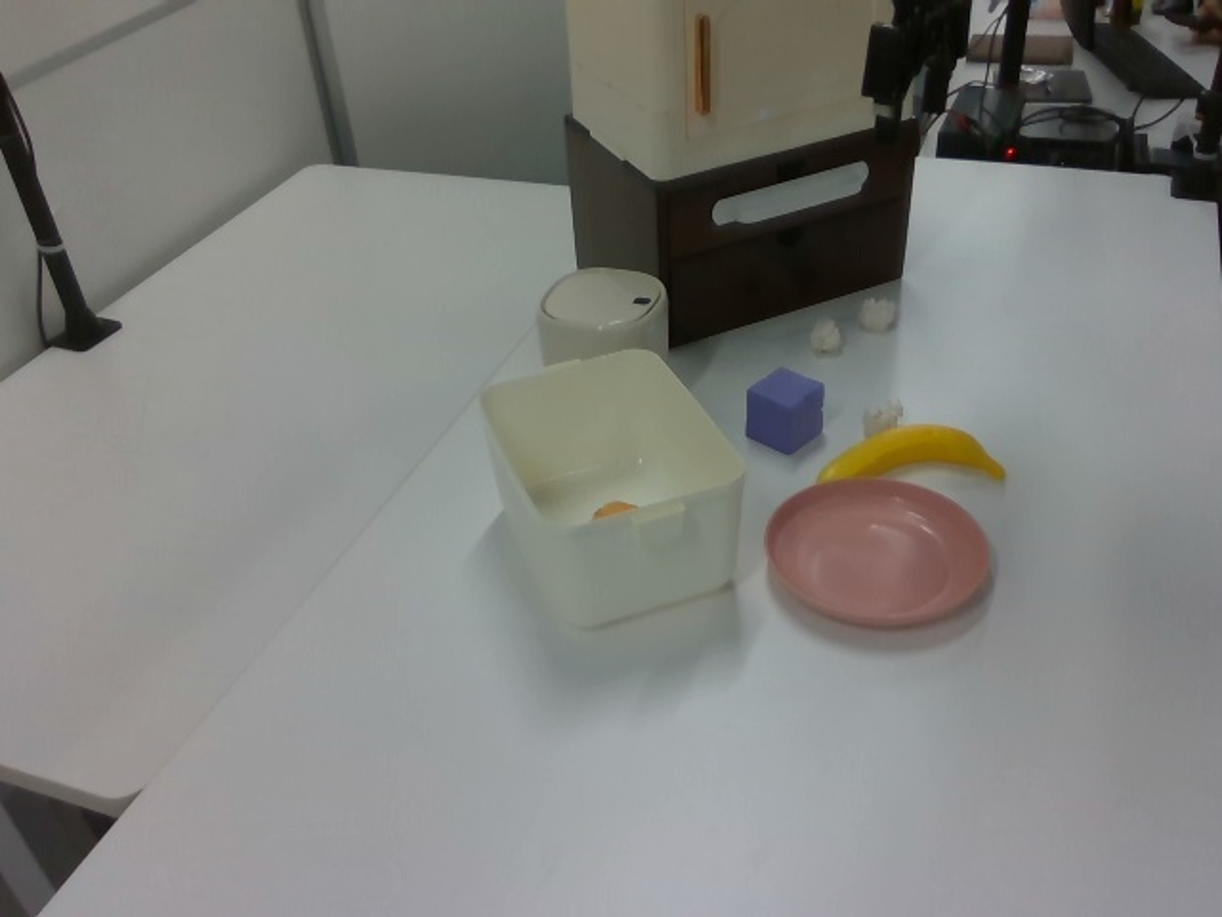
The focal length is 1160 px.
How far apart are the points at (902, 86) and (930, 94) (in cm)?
10.1
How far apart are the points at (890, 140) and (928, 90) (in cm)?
9.5
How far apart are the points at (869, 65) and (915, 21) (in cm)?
5.1
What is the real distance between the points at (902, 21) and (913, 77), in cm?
4.7
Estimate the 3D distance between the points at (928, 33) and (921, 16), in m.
0.017
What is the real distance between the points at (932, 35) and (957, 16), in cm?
7.1
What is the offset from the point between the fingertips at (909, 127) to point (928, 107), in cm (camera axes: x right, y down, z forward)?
2.5, -2.5, 2.7
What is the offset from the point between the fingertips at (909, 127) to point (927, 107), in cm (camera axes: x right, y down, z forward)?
2.3, -2.6, 2.8
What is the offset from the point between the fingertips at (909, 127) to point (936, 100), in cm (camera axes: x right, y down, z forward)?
2.9, -3.0, 1.8
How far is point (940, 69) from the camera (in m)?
1.064
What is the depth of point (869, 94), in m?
0.990
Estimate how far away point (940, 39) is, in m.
1.018
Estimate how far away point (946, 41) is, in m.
1.017
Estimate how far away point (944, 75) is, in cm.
106.3
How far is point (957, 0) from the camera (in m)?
0.966
